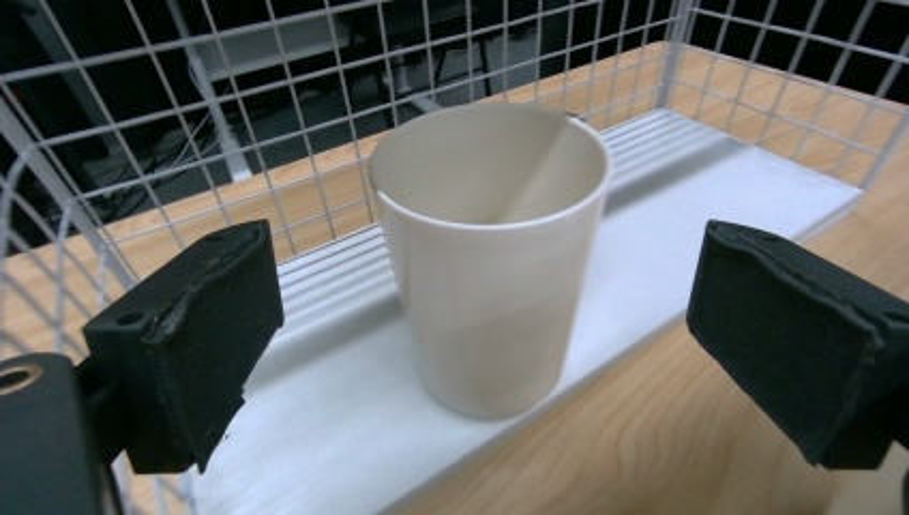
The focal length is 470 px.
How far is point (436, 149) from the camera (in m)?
0.170
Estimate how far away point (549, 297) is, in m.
0.142
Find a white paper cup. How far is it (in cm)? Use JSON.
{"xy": [489, 170], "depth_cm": 18.1}
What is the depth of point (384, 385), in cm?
20.3
